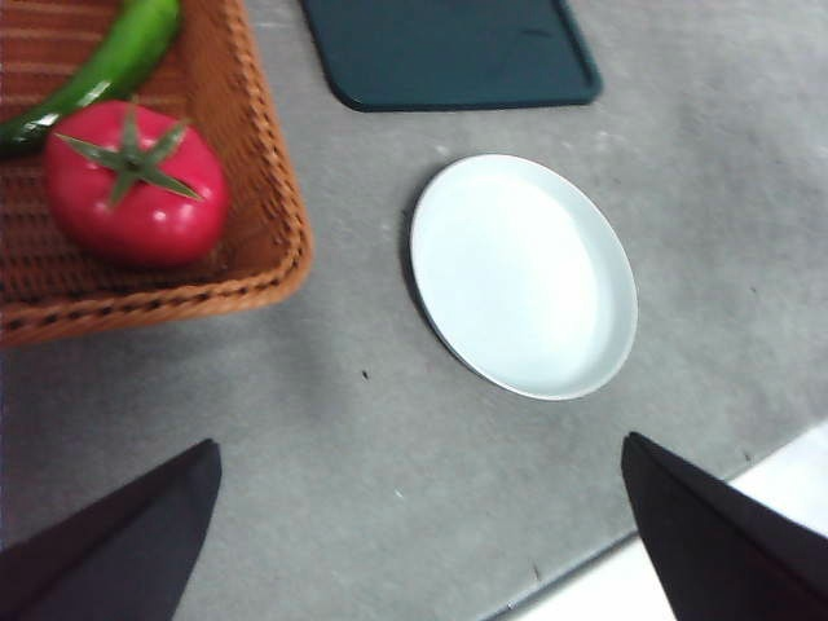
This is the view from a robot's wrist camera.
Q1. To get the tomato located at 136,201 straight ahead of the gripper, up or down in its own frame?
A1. In the gripper's frame, the vertical direction toward the tomato located at 136,201 is up.

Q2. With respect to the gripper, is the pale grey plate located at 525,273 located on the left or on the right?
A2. Aligning the TCP with the pale grey plate located at 525,273 requires a shift to the right.

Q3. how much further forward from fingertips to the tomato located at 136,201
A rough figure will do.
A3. Counting only the direction the gripper points, the tomato located at 136,201 is ahead of the jaw tips by 6 in.

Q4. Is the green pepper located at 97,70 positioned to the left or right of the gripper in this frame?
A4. The lateral correction needed for the green pepper located at 97,70 is to the left.

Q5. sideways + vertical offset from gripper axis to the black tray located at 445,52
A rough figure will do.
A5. Aligning the claw with the black tray located at 445,52 in gripper coordinates takes 1 in to the right and 4 in up.

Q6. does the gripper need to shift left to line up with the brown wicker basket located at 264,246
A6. Yes.

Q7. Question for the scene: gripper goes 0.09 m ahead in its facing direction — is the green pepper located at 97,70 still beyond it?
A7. Yes.

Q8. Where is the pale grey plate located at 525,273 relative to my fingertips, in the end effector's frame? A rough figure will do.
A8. In gripper coordinates, the offset from the fingertips to the pale grey plate located at 525,273 is 3 in to the right, 2 in down and 12 in forward.

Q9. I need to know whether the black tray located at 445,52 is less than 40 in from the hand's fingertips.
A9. Yes.

